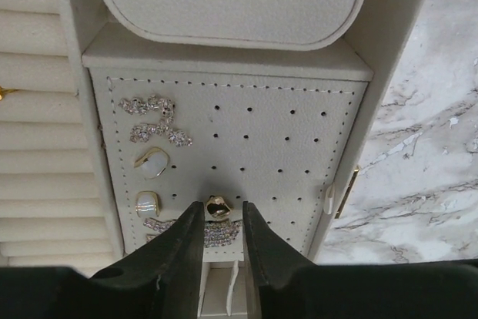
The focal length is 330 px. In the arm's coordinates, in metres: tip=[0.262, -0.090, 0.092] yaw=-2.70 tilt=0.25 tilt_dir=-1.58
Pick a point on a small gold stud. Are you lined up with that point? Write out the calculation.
Small gold stud: at (218, 206)
Where the gripper would land: (222, 207)
Error right in the image: about -0.002 m
Error up in the image: about 0.000 m
Image right, in the arm's axes = (cos(yaw), sin(yaw)) = (cos(-2.70), sin(-2.70)) = (-0.904, -0.427)
Image up, in the arm's axes = (-sin(yaw), cos(yaw)) = (0.427, -0.904)
Move = error right * image right + error up * image up = -0.002 * (-0.904, -0.427) + 0.000 * (0.427, -0.904) = (0.002, 0.001) m
Target = tip + move = (0.262, -0.090) + (0.002, 0.001) = (0.264, -0.089) m
Distance to move = sqrt(0.002^2 + 0.001^2) = 0.002 m
Lined up (within 0.02 m)? 0.002 < 0.02, so yes
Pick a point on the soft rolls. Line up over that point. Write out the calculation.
Soft rolls: at (1, 139)
Where the gripper would land: (222, 207)
Error right in the image: about -0.085 m
Error up in the image: about 0.036 m
Image right, in the arm's axes = (cos(yaw), sin(yaw)) = (cos(-2.70), sin(-2.70)) = (-0.904, -0.427)
Image up, in the arm's axes = (-sin(yaw), cos(yaw)) = (0.427, -0.904)
Move = error right * image right + error up * image up = -0.085 * (-0.904, -0.427) + 0.036 * (0.427, -0.904) = (0.092, 0.004) m
Target = tip + move = (0.262, -0.090) + (0.092, 0.004) = (0.354, -0.086) m
Distance to move = sqrt(0.092^2 + 0.004^2) = 0.092 m
Lined up before moving (within 0.02 m)? 0.092 >= 0.02, so no
